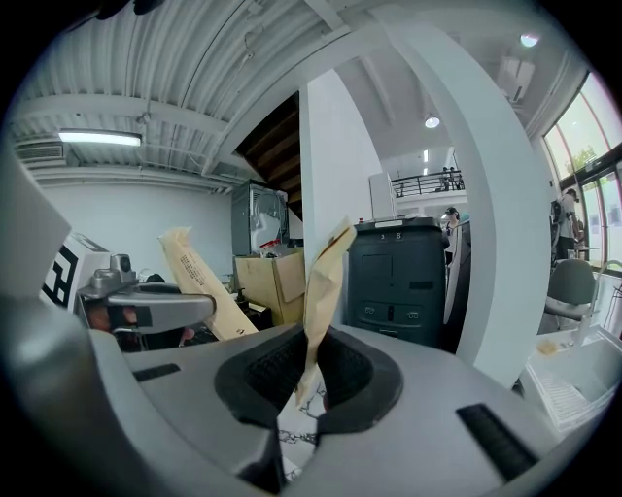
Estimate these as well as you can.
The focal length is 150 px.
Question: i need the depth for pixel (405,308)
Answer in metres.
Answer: 0.643 m

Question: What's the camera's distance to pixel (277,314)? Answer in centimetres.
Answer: 85.1 cm

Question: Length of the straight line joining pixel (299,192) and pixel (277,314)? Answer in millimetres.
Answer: 2118 mm

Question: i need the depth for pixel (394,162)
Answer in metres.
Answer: 4.756 m

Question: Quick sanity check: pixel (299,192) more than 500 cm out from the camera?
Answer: no

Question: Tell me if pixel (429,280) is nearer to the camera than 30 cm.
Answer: no

